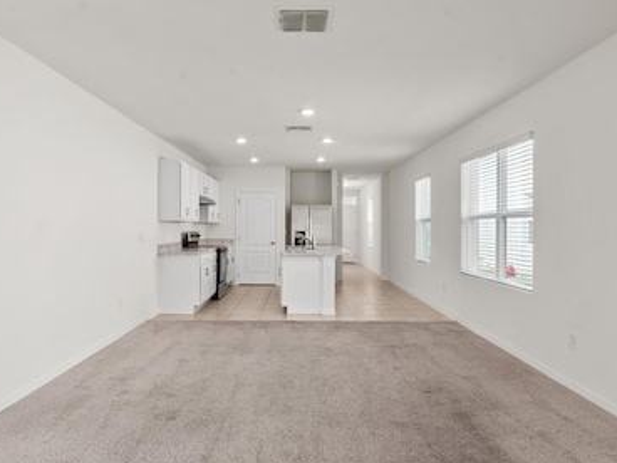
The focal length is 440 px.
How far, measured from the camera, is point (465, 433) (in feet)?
8.89

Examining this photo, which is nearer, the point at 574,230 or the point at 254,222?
the point at 574,230

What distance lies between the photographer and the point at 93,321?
169 inches

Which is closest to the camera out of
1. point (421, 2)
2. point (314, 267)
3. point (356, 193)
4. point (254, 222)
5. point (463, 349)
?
point (421, 2)

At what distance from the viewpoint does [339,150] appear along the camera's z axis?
7.41 metres

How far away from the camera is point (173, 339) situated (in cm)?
486

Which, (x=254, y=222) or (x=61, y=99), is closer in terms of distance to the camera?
(x=61, y=99)

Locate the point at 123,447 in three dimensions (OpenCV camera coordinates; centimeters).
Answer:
(-106, 123, 249)

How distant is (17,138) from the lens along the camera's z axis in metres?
3.10

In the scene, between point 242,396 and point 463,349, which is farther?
point 463,349

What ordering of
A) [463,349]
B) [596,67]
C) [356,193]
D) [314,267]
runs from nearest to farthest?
1. [596,67]
2. [463,349]
3. [314,267]
4. [356,193]

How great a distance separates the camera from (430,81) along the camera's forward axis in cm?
392

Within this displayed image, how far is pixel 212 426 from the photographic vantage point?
2761 millimetres

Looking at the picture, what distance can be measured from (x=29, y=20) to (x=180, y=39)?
0.92 m

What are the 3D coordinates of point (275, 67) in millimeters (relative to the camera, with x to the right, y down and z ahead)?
(-274, -1339, 3537)

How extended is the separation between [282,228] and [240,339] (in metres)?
4.46

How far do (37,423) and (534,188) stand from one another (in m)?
4.32

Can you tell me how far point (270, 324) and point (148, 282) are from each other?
1.76m

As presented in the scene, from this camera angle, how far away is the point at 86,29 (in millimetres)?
2805

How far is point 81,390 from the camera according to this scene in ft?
10.9

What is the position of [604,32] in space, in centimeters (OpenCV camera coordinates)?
(198, -134, 296)

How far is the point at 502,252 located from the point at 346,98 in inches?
94.3

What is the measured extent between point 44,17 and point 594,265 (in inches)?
161
